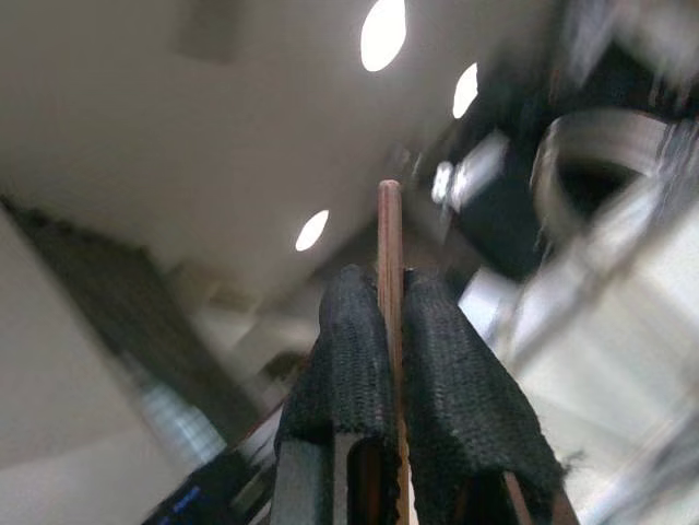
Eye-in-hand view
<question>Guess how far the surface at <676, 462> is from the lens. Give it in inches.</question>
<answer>17.6 in</answer>
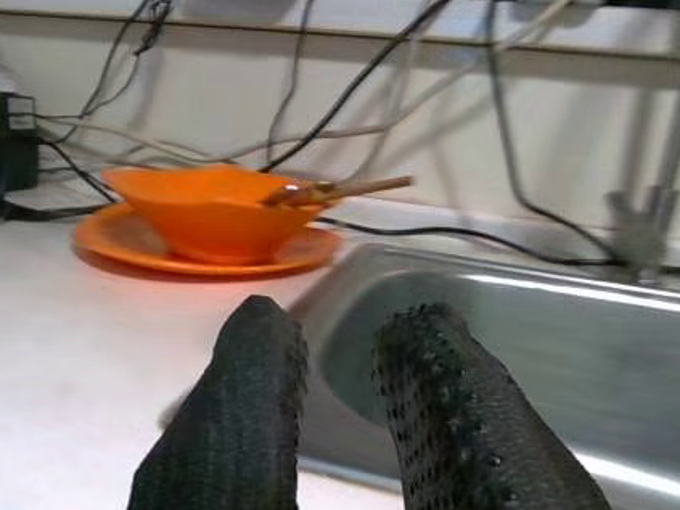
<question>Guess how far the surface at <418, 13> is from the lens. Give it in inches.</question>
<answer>24.5 in</answer>
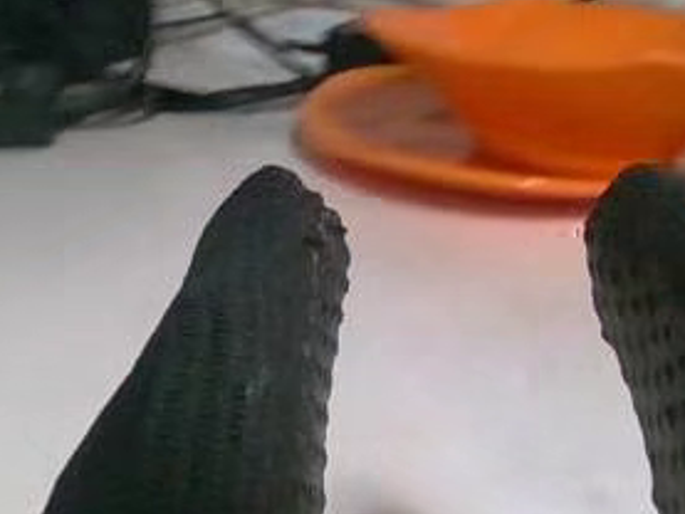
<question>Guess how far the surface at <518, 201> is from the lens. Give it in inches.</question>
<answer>15.3 in</answer>
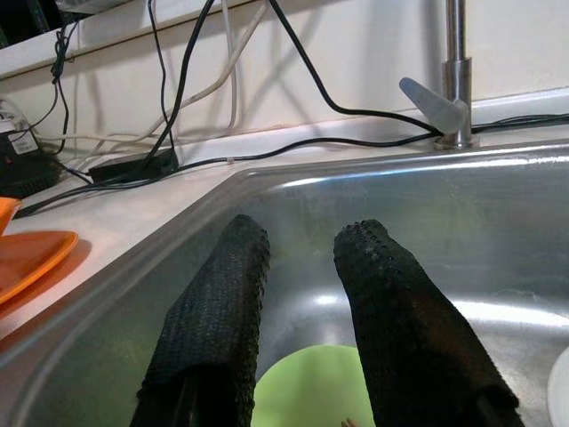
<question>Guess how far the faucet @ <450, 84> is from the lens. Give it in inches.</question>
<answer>13.8 in</answer>
